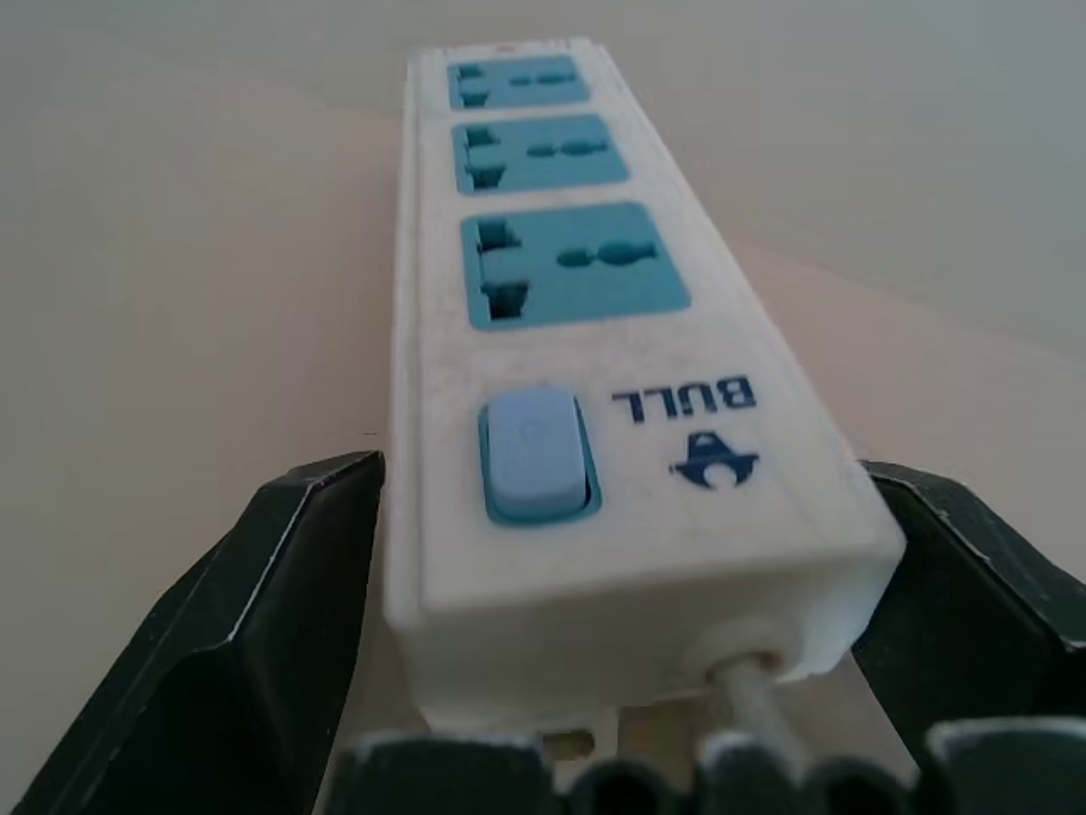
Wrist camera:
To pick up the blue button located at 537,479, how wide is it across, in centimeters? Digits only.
1.0
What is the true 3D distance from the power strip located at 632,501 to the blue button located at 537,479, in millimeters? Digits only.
10
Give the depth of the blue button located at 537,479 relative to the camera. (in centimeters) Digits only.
6.8
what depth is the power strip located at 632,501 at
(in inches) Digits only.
2.7
